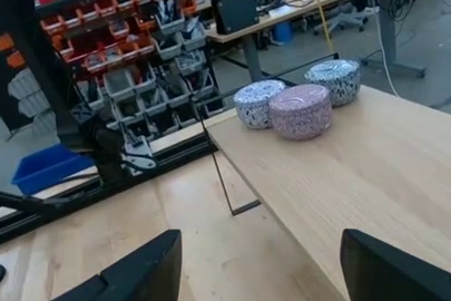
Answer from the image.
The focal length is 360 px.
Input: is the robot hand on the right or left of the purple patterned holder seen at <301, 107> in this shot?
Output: left
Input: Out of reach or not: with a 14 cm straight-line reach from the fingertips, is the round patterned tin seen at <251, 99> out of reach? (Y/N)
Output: Y
